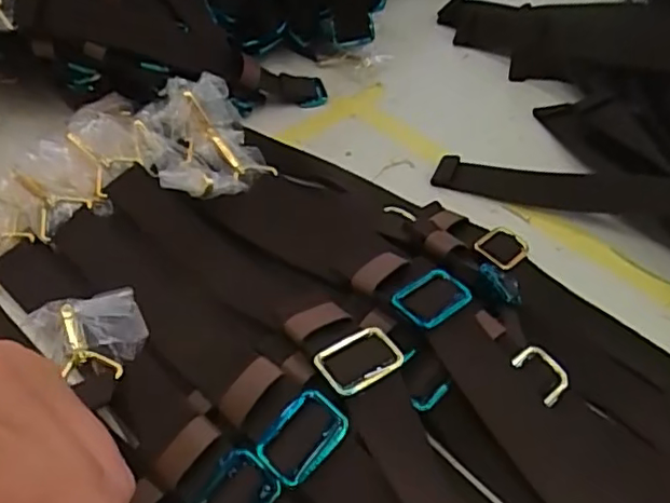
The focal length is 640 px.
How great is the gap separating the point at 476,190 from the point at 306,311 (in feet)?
0.722

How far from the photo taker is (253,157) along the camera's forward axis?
0.530 meters

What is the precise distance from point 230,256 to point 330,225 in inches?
3.41

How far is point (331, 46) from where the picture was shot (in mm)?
692

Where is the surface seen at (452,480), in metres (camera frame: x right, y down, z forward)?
(0.061, 0.119, 0.330)

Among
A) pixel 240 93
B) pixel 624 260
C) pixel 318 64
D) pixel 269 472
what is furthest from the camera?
pixel 318 64

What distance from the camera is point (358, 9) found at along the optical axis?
2.516 ft

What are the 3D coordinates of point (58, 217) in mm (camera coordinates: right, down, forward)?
(-210, -26, 483)

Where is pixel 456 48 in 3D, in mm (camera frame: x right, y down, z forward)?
(130, -217, 679)

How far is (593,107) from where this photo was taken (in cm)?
55.3

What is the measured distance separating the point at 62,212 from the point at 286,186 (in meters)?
0.173

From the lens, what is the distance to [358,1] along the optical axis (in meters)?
0.786

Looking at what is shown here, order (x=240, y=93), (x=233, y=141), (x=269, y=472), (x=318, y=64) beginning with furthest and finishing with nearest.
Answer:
(x=318, y=64), (x=240, y=93), (x=233, y=141), (x=269, y=472)

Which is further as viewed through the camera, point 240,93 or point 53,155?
point 240,93

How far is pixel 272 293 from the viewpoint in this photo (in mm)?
423

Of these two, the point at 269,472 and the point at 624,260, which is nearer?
the point at 269,472

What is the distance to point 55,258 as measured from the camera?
47.4 cm

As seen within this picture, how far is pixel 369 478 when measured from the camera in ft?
1.049

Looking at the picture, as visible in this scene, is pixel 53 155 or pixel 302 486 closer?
pixel 302 486

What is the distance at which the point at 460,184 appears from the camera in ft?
1.737

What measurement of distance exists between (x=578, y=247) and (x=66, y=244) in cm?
38.5

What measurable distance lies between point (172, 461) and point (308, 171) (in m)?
0.288

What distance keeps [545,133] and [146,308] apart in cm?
38.6
